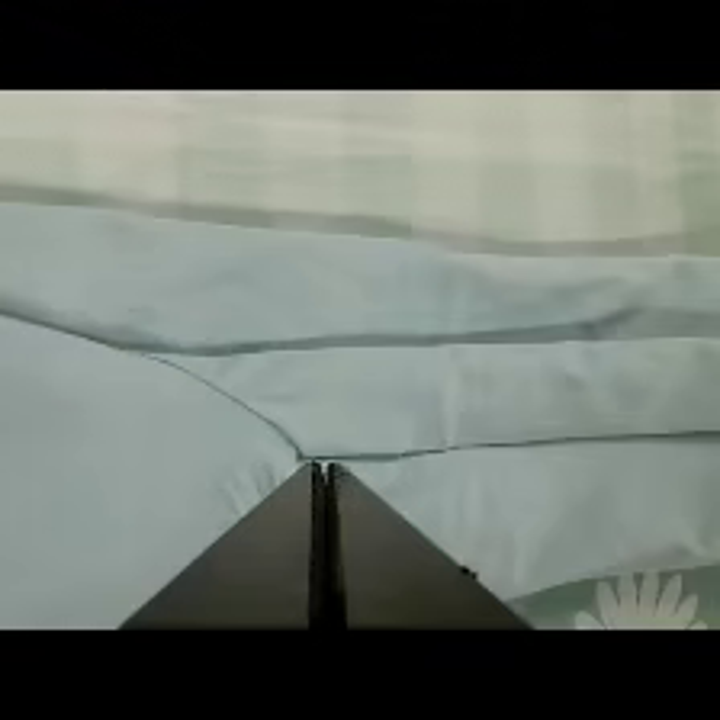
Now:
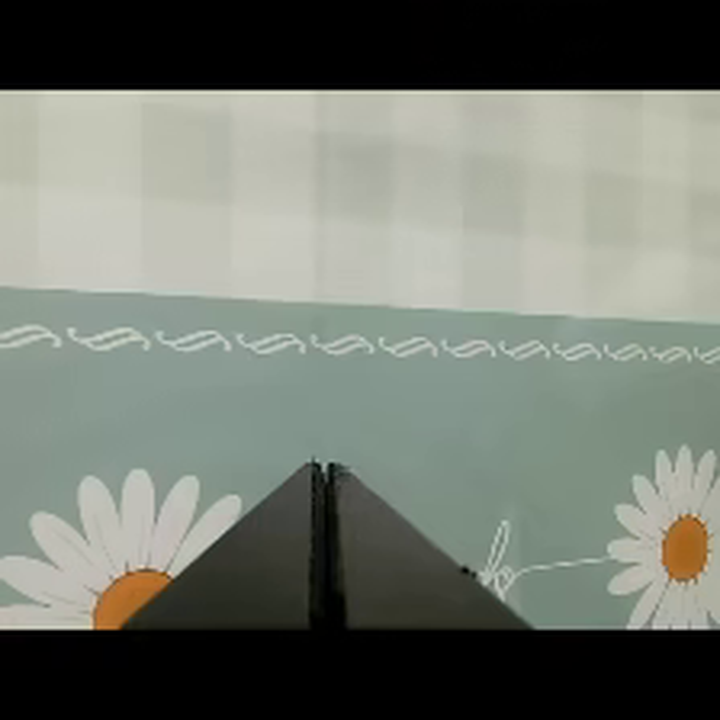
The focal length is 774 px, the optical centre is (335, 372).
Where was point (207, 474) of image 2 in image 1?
out of view
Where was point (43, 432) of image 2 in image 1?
out of view
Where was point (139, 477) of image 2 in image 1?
out of view
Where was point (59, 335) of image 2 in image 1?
out of view
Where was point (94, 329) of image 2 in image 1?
out of view
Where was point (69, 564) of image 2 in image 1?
out of view
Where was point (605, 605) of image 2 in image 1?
out of view
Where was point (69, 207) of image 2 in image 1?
out of view
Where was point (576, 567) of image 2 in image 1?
out of view
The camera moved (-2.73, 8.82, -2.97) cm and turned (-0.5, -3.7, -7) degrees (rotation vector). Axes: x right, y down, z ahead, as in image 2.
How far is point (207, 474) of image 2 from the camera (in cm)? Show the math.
Match in image 1: out of view, so can't triangulate
Depth: about 32.8 cm
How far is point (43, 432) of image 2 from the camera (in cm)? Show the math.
Match in image 1: out of view, so can't triangulate
Depth: about 30.0 cm
